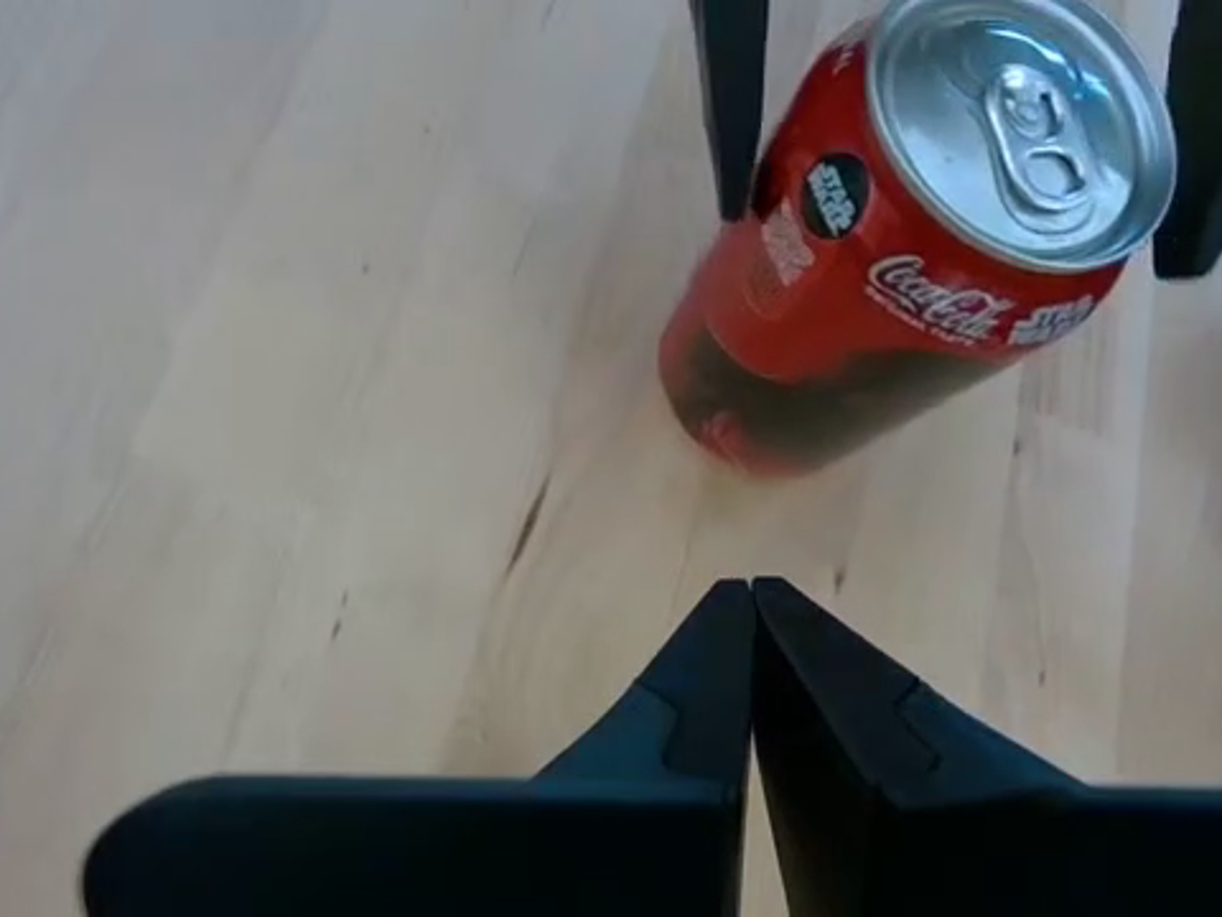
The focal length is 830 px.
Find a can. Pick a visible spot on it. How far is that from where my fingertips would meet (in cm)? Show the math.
Where the fingertips would meet: pixel (742, 611), depth: about 11.0 cm
Can: pixel (961, 192), depth: about 12.0 cm
Forward = object depth - fingertip depth = 12.0 - 11.0 = 1.0 cm
Right of the fingertips: about 3.3 cm
Down from the fingertips: about -5.9 cm
Total distance = sqrt(forward^2 + right^2 + down^2) = sqrt(1.0^2 + 3.3^2 + (-5.9)^2) = 6.8 cm
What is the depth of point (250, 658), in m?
0.19
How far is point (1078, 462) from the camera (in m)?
0.26
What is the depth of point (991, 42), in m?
0.13
